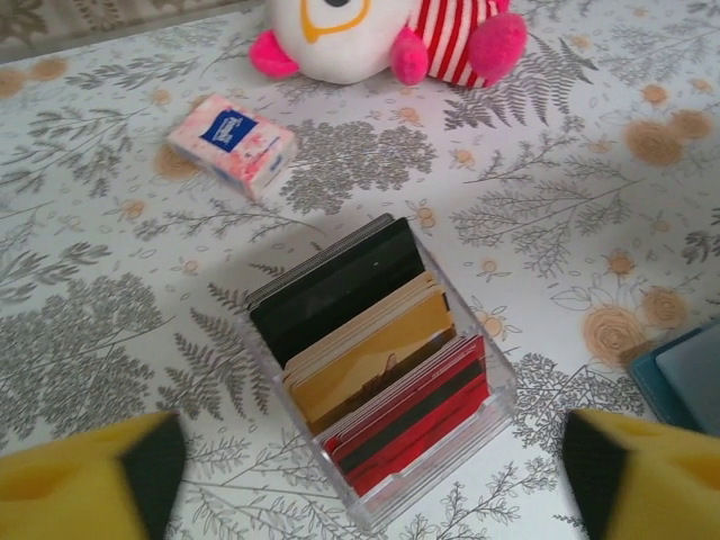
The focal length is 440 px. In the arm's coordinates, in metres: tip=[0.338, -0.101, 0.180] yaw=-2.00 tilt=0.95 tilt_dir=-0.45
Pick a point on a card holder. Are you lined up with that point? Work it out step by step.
Card holder: at (384, 486)
Where the gripper would land, going straight down: (366, 471)
Offset right in the picture: about 0.008 m
Offset up in the picture: about -0.006 m
Picture right, in the arm's axes = (cos(yaw), sin(yaw)) = (cos(-2.00), sin(-2.00)) = (-0.416, -0.909)
Picture up, in the arm's axes = (-sin(yaw), cos(yaw)) = (0.909, -0.416)
Move = offset right * picture right + offset up * picture up = 0.008 * (-0.416, -0.909) + (-0.006) * (0.909, -0.416) = (-0.009, -0.005) m
New position = tip + move = (0.338, -0.101) + (-0.009, -0.005) = (0.329, -0.106) m
Length of the move = sqrt((-0.009)^2 + (-0.005)^2) = 0.010 m
Lined up (within 0.02 m)? 0.010 < 0.02, so yes
